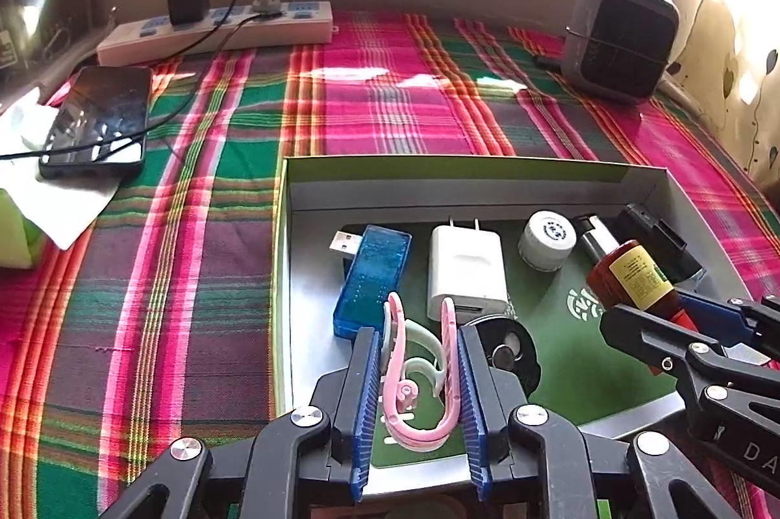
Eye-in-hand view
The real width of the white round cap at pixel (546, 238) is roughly 3 cm.
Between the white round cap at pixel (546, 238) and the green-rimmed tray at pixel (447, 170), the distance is 6 cm.
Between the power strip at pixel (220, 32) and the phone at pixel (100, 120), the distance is 16 cm.
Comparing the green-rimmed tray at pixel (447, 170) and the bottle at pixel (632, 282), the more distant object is the green-rimmed tray.
